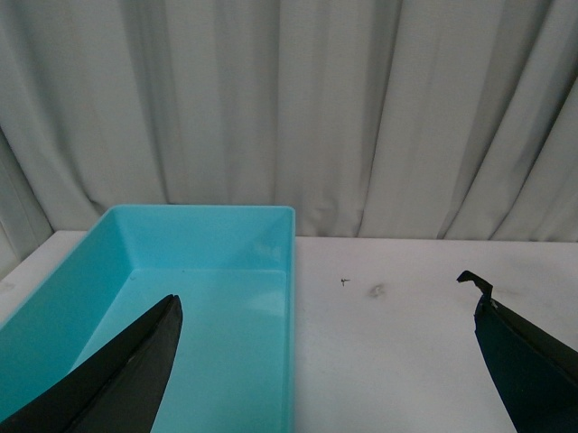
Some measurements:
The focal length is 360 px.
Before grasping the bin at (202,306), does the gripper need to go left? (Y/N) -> Y
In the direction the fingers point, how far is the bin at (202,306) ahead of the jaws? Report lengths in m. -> 0.266 meters
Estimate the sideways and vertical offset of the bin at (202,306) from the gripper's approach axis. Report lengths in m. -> left: 0.118 meters / down: 0.253 meters
